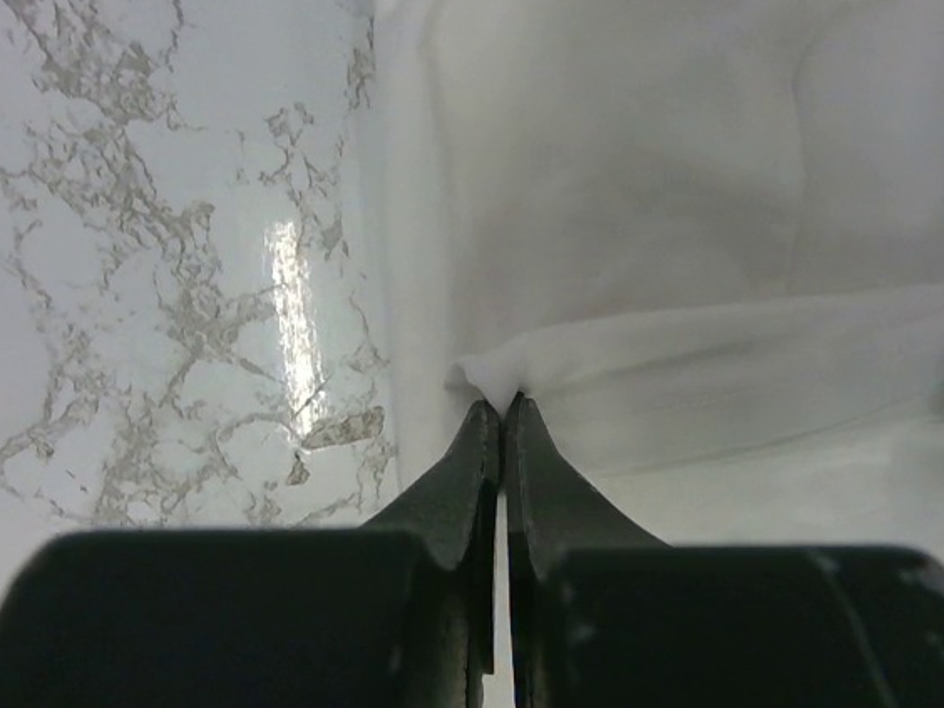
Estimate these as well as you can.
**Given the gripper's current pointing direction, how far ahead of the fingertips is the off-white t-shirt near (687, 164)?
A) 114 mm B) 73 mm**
B)

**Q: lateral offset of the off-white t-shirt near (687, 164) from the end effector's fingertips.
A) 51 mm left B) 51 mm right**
B)

